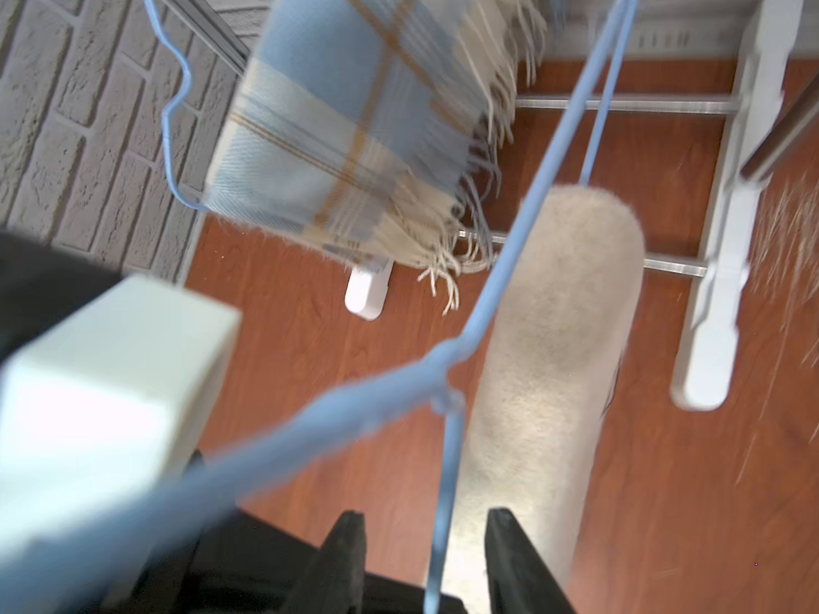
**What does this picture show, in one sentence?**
A gripper's view down past a knotted blue cord to a fringed plaid cloth, a beige fuzzy pad and a metal rack on a reddish-brown floor.

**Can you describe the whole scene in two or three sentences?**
A blue cord with a knot runs close to the camera, with black gripper fingers at the bottom edge. Below it are a plaid fringed cloth, a long beige fuzzy pad and a rack with white feet and metal bars. The floor is reddish-brown and there's a grey brick-pattern wall at the upper left.

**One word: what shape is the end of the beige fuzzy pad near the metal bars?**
Rounded

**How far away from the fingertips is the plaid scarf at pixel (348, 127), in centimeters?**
25.9 cm from the fingertips.

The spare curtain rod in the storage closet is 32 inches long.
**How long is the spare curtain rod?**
32 inches

